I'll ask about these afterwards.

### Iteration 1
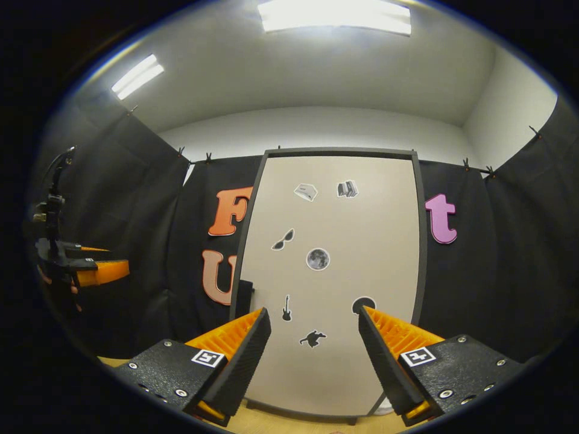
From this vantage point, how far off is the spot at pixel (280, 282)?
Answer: The spot at pixel (280, 282) sits about 13.9 inches away.

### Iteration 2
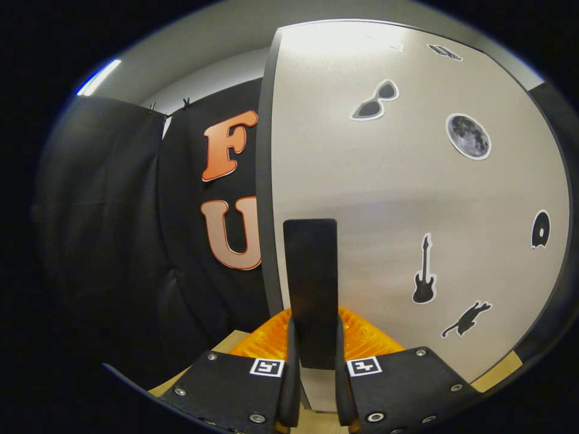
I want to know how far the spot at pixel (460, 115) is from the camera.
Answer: I'd say 3.2 inches.
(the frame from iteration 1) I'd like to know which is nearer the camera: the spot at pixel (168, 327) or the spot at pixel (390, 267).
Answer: The spot at pixel (390, 267) is nearer the lens.
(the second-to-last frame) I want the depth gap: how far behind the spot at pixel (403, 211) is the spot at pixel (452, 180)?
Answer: 14.5 inches behind.
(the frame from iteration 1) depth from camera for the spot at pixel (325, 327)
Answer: I'd say 11.6 inches.
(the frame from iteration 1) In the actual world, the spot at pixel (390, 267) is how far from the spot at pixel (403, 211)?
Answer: Somewhere around 4.9 inches.
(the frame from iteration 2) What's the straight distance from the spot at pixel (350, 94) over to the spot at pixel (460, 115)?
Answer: roughly 3.4 inches
